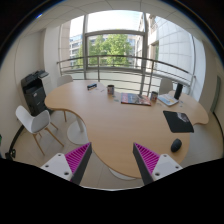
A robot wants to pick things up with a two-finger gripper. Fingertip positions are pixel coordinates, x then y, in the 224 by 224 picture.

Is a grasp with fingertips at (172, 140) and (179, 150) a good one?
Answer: Yes

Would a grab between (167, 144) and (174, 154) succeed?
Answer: No

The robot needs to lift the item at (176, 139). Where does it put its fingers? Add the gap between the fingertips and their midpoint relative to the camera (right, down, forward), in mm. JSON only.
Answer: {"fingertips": [[171, 141], [179, 150]], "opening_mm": 87, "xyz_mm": [371, 200, 376]}

